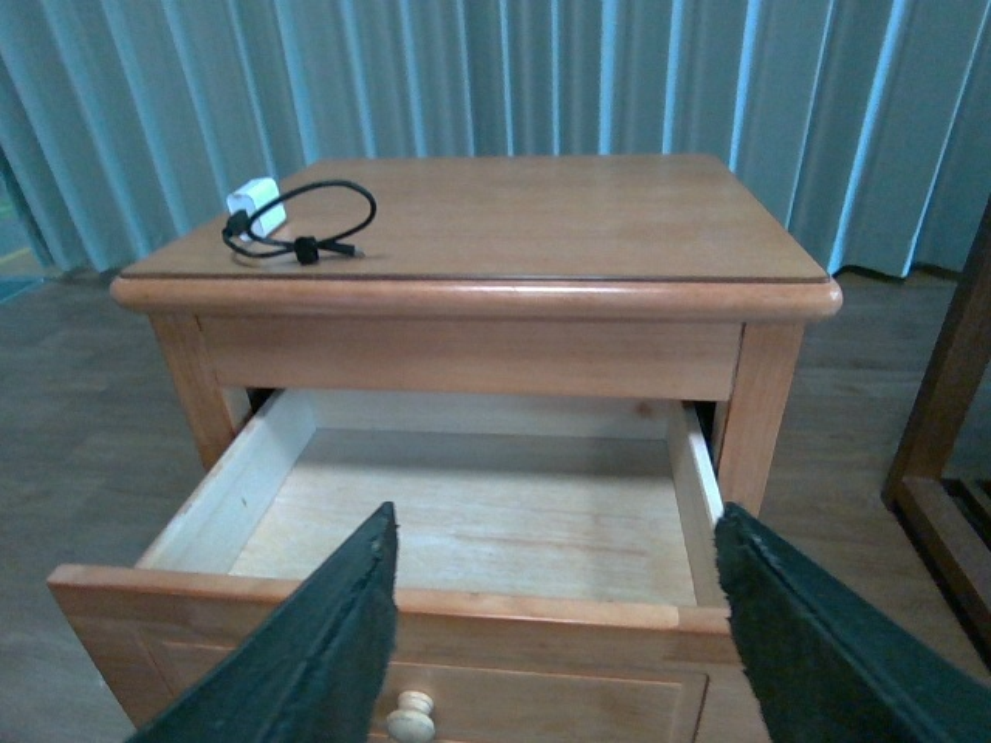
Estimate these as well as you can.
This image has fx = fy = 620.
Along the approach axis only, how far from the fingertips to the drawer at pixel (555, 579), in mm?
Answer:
226 millimetres.
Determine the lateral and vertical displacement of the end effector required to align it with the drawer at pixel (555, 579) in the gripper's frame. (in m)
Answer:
0.032 metres right and 0.266 metres down.
